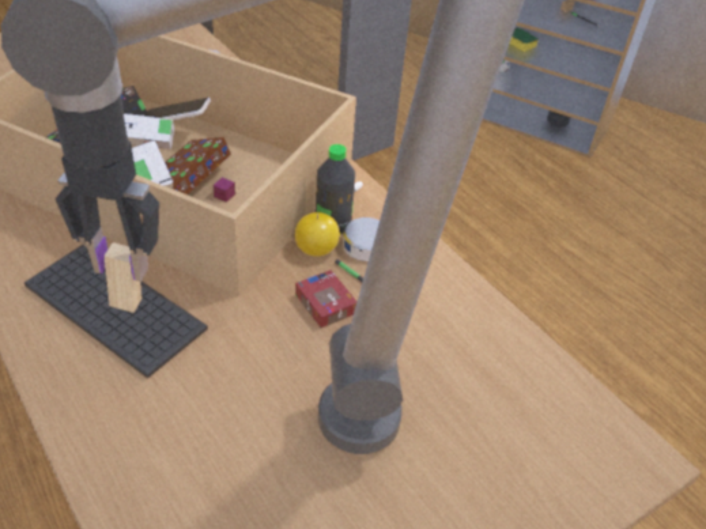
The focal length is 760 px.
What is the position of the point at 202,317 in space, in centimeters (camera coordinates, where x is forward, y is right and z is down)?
(122.5, -24.5, 8.6)

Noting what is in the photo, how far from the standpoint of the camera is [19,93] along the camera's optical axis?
1440mm

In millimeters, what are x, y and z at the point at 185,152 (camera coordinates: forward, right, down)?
(1456, -322, -215)

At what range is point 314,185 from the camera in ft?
4.548

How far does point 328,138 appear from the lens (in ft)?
4.470

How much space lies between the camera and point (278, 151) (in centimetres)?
155.8

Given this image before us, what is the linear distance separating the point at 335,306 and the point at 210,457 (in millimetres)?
319

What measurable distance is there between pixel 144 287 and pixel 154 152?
0.821 ft

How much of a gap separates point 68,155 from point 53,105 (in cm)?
5.7

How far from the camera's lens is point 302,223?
51.56 inches

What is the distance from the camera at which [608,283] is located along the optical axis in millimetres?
2589

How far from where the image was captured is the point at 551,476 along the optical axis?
3.477 ft

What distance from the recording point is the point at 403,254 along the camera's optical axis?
83.1cm

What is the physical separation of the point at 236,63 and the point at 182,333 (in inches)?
23.13

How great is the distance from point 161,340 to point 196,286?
0.466 ft

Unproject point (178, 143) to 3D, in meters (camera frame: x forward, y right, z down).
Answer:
(1.558, -0.359, -0.250)

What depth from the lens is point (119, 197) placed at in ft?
2.458
